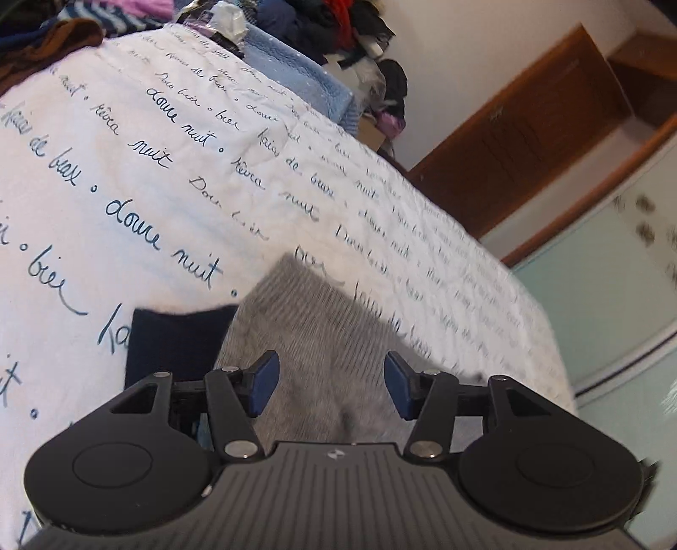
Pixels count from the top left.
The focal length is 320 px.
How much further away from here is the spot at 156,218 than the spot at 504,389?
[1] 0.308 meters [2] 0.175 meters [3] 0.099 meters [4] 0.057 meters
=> 3
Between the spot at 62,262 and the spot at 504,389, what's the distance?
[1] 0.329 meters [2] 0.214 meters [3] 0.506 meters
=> 2
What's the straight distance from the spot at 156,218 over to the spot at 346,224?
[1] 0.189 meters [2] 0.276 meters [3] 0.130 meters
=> 1
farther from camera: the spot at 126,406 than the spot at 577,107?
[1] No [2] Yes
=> 1
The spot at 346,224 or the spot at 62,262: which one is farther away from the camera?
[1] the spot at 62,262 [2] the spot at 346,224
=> 2
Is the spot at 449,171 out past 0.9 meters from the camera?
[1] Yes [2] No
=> 1
